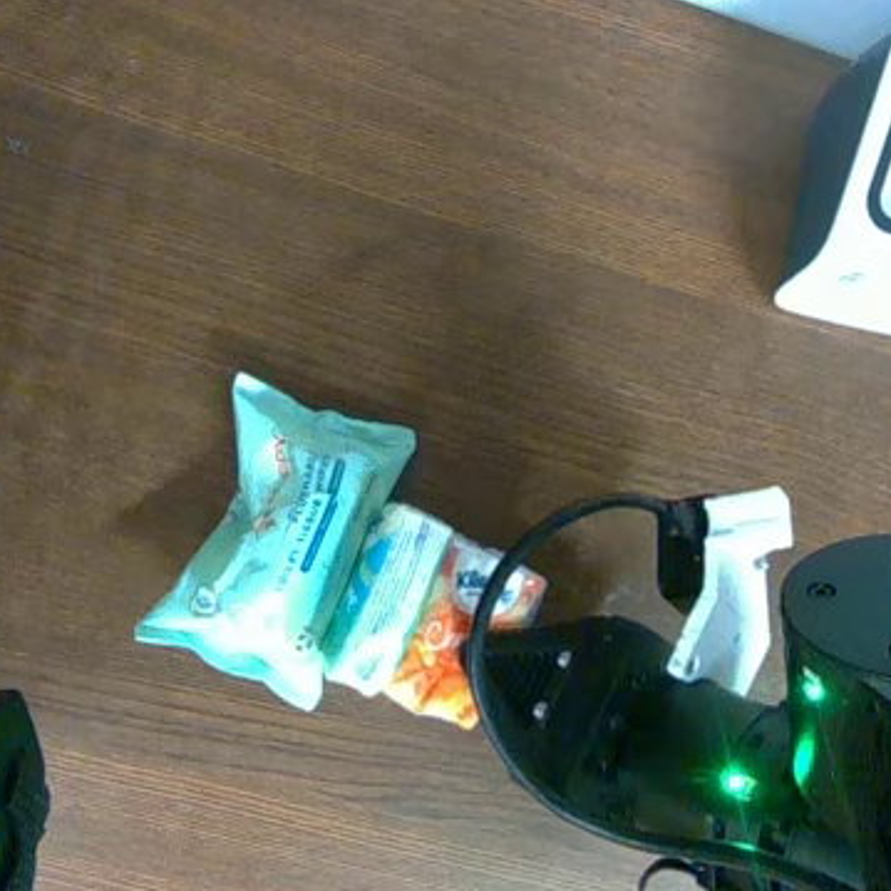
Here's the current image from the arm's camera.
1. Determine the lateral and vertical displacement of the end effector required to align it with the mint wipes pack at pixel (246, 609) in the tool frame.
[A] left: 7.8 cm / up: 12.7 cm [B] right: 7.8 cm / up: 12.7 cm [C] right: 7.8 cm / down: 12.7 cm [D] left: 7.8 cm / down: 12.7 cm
D
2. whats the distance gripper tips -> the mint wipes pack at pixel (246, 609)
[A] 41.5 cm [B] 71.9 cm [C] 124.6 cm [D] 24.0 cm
D
